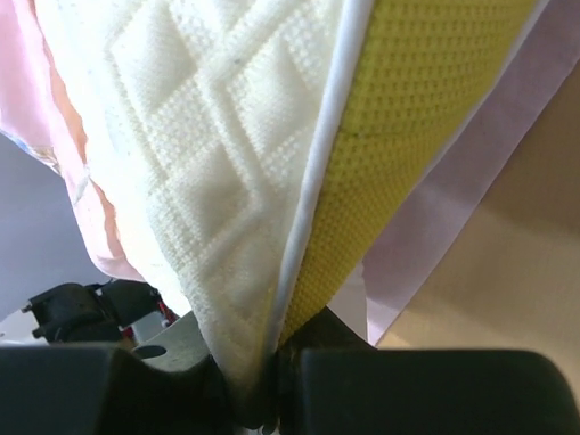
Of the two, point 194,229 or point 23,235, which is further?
point 23,235

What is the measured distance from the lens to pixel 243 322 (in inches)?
3.03

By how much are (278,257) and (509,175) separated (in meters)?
0.105

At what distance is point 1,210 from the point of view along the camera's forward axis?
0.740 m

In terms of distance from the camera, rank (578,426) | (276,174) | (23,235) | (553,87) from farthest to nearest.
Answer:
(23,235) > (553,87) > (276,174) > (578,426)

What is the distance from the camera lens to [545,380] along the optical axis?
0.108ft

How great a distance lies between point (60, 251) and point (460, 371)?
3.030 feet

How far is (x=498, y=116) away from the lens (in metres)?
0.137

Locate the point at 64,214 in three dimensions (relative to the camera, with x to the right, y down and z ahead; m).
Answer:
(-0.412, -0.006, 0.814)

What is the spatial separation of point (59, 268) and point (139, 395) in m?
0.931

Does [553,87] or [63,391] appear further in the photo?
[553,87]

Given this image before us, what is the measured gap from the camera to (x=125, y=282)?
1.946 feet

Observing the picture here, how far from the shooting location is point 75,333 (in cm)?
54.0

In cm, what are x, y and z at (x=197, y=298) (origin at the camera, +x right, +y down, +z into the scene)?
(-1.5, 1.3, 7.4)

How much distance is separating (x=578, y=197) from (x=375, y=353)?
4.95 inches

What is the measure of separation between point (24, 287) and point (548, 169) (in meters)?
0.910

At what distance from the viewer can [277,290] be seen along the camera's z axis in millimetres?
77

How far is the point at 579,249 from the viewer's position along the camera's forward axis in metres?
0.139

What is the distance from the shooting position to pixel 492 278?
0.170 metres

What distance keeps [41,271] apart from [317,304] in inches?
34.92

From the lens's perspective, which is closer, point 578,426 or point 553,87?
point 578,426

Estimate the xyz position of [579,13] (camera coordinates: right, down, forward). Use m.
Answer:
(0.071, -0.050, 0.109)

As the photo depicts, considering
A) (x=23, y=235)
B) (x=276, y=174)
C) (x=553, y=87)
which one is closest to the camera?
(x=276, y=174)
